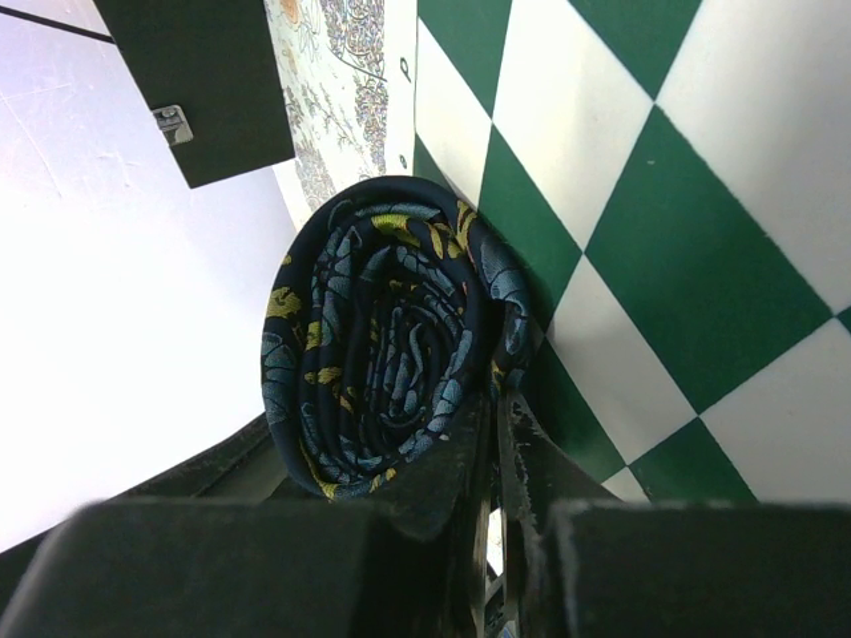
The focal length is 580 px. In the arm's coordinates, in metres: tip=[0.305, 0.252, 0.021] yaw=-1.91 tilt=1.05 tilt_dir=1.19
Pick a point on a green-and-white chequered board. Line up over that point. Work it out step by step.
Green-and-white chequered board: at (769, 206)
Where the gripper would land: (546, 372)
Gap right in the image ≈ 0.042 m
Gap up in the image ≈ 0.082 m
Image right, in the arm's axes = (cos(yaw), sin(yaw)) = (cos(-1.91), sin(-1.91)) = (-0.333, -0.943)
Image up, in the arm's axes = (-sin(yaw), cos(yaw)) = (0.943, -0.333)
Move = gap right × image right + gap up × image up = 0.042 × (-0.333, -0.943) + 0.082 × (0.943, -0.333) = (0.063, -0.067) m
Goal = tip + move = (0.305, 0.252) + (0.063, -0.067) = (0.368, 0.185) m
Distance to move = √(0.063² + (-0.067)²) = 0.092 m
Lined up before the move (within 0.02 m)? 0.092 ≥ 0.02, so no
